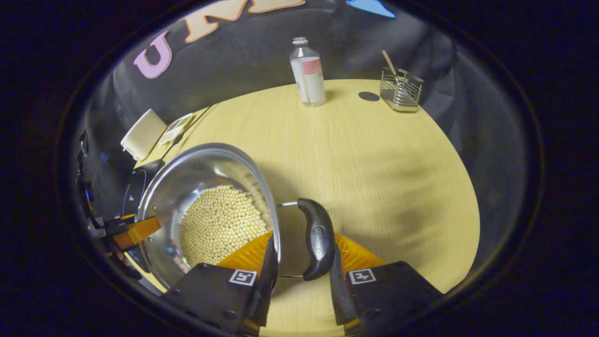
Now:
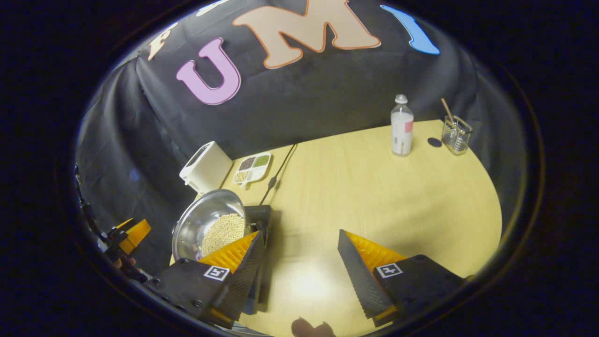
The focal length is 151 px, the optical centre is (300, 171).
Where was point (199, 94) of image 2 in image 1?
[144, 72]
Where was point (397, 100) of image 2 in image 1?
[294, 41]
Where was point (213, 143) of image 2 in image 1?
[150, 110]
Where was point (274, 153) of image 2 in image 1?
[197, 113]
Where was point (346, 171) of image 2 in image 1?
[242, 125]
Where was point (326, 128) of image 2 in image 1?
[244, 87]
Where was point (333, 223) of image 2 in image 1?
hidden
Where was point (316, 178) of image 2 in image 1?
[214, 134]
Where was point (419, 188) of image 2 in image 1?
[317, 141]
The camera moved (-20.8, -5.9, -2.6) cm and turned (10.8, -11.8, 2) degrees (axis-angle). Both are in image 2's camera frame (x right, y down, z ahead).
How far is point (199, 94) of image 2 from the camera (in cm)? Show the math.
Match in image 1: (144, 72)
Lens distortion: too large to triangulate
Depth by eye ≈ 39.5 cm
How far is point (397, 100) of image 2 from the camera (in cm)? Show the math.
Match in image 1: (294, 41)
Lens distortion: too large to triangulate
Depth by eye ≈ 27.1 cm
